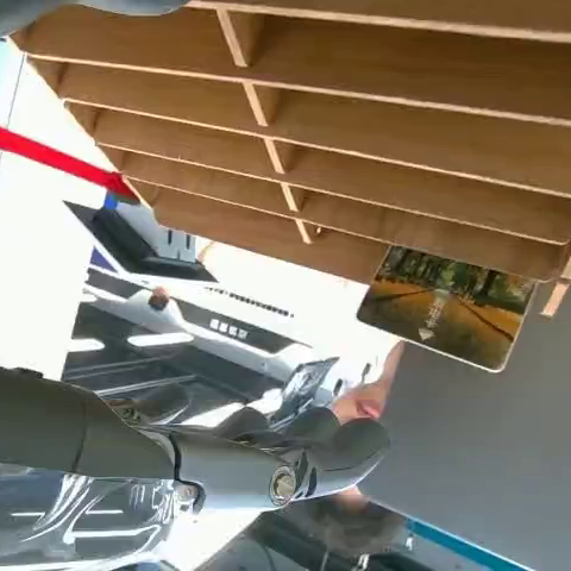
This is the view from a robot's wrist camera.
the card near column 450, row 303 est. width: 4 cm
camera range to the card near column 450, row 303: 19 cm
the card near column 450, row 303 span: 5 cm
